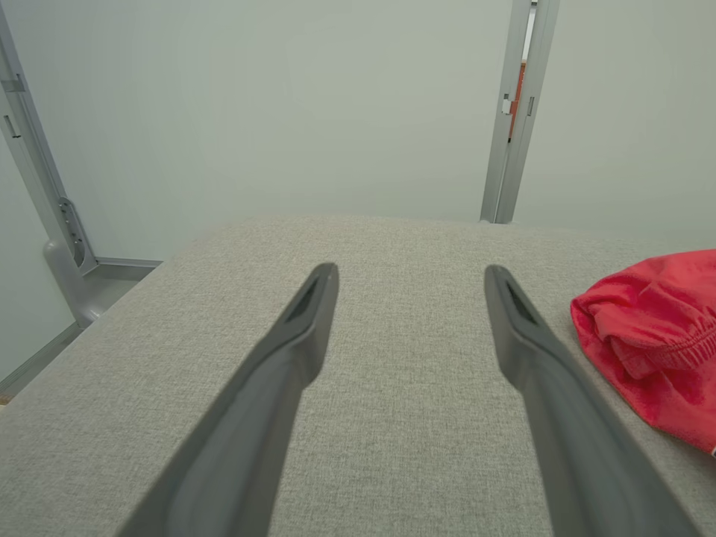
z offset the spot at pixel (362, 51) from the spot at pixel (426, 462) (centimeters) = 44.8
distance camera to the spot at pixel (462, 422) (centimeters) = 22.4
depth to the spot at pixel (191, 286) (centimeters) = 37.2
estimated depth of the spot at pixel (576, 48) (centimeters) = 58.6
the spot at pixel (3, 209) depth (from camera) (centimeters) = 61.8
measured distance the spot at pixel (362, 51) to the spot at pixel (191, 286) (centimeters) = 53.1
